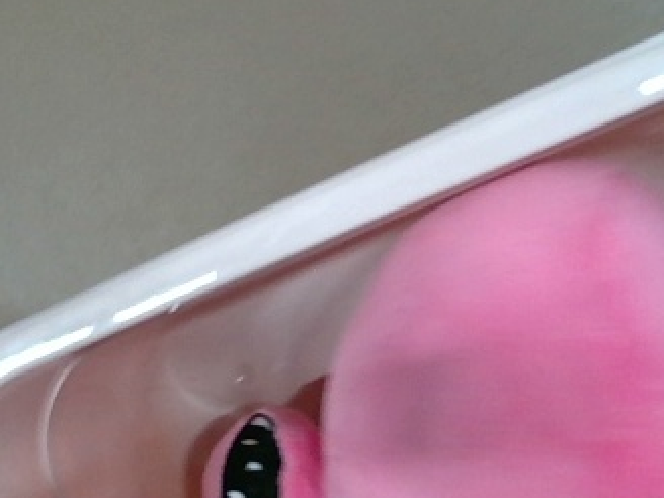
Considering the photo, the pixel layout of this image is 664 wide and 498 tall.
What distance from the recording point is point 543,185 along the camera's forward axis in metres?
0.209

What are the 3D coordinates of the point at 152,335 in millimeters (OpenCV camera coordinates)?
(-78, 38, 336)

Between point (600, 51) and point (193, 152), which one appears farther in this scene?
point (193, 152)

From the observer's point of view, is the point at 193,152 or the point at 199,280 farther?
the point at 193,152

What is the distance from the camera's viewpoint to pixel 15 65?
34.5 centimetres

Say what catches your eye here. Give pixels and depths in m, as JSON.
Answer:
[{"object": "toy", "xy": [598, 462], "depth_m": 0.198}]

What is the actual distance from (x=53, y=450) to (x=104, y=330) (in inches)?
3.78

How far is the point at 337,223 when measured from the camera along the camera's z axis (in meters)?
0.180

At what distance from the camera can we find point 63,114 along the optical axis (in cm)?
34.4

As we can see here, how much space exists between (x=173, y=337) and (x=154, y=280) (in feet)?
0.511

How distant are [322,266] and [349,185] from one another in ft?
0.506

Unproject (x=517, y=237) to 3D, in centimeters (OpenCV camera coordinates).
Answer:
(4.8, -0.3, 20.6)

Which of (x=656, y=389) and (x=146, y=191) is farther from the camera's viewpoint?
(x=146, y=191)

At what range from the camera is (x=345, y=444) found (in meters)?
0.214

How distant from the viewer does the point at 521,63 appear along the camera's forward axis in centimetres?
31.1

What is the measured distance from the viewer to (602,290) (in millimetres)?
202

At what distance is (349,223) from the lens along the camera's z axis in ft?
0.589

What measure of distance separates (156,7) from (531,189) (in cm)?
19.5
